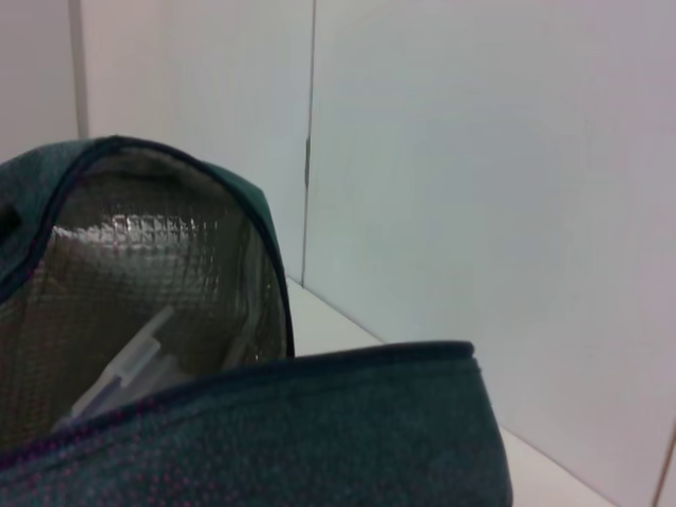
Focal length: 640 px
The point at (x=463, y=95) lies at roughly 37.4 centimeters from the camera.
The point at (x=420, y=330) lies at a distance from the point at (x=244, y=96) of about 28.8 centimeters.
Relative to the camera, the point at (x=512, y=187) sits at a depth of 36.1 centimeters.
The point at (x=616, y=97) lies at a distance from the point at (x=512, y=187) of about 7.6 centimeters.
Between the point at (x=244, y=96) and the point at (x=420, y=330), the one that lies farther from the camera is the point at (x=244, y=96).
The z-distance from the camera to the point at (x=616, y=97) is 30.2 centimeters.
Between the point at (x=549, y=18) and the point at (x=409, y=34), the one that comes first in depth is the point at (x=549, y=18).
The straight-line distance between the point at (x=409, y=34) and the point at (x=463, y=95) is 5.7 centimeters.
